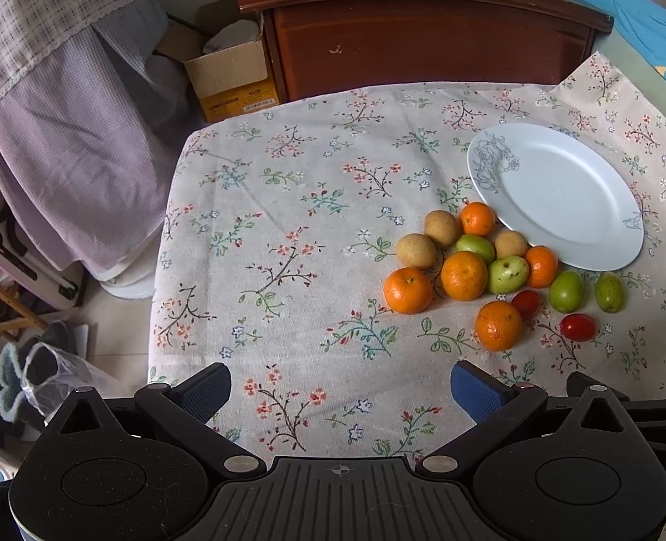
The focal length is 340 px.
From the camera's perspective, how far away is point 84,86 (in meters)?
0.323

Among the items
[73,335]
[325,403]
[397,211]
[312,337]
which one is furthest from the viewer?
[73,335]

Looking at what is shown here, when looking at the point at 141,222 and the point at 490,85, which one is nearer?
the point at 490,85

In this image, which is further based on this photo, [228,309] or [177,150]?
[177,150]

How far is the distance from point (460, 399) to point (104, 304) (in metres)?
0.809

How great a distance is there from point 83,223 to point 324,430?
1.687ft

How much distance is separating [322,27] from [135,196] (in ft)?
1.297

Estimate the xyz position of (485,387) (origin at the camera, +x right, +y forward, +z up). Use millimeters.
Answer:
(54, 106, -41)

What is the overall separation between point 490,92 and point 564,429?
0.462 metres

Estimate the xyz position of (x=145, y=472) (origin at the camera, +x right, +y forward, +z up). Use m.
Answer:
(-0.038, 0.051, -0.039)

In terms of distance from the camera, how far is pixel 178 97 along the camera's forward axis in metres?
0.455

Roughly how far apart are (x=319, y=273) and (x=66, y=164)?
1.471ft

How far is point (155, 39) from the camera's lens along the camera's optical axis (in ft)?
1.277

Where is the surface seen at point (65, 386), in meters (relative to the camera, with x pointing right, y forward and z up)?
(-0.449, 0.408, -0.186)

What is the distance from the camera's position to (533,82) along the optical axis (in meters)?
0.378

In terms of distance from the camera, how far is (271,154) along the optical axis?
0.346 metres

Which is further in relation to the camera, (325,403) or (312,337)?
(312,337)

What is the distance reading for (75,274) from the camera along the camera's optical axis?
657 millimetres

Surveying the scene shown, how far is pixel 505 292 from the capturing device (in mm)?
220

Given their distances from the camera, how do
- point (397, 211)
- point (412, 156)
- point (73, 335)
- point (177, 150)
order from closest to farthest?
point (397, 211)
point (412, 156)
point (177, 150)
point (73, 335)

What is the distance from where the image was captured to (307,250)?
0.273 meters

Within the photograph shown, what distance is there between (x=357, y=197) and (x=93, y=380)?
0.490 metres

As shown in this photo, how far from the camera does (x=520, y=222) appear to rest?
25.3cm
